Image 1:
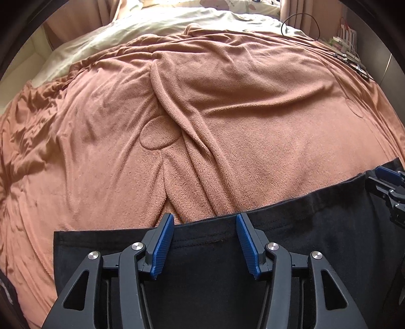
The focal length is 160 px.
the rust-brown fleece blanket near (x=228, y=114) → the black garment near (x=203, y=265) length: 16.2cm.
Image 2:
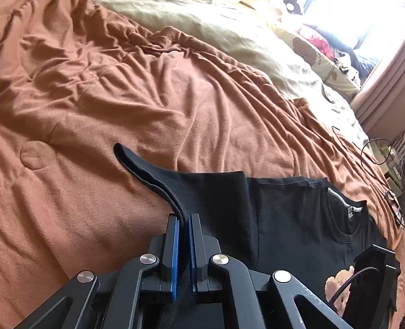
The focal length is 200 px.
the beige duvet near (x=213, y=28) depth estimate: 50.2cm.
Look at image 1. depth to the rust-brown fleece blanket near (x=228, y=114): 17.7cm.
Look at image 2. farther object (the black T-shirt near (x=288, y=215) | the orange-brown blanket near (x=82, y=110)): The black T-shirt.
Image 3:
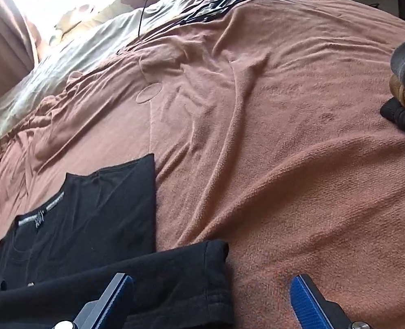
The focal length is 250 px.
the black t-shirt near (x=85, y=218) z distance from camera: 34.4cm.
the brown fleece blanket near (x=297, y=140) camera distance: 26.1cm.
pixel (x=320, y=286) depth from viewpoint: 16.0cm.
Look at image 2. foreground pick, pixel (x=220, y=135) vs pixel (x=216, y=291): Pixel (x=216, y=291).
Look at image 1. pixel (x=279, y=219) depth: 11.0cm.
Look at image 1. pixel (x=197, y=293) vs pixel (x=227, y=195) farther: Pixel (x=227, y=195).
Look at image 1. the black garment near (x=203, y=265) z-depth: 10.3cm.
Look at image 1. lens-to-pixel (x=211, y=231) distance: 11.3cm.
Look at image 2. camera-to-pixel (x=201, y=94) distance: 35.4cm.
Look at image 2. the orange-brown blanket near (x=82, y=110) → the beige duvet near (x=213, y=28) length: 46.3cm.
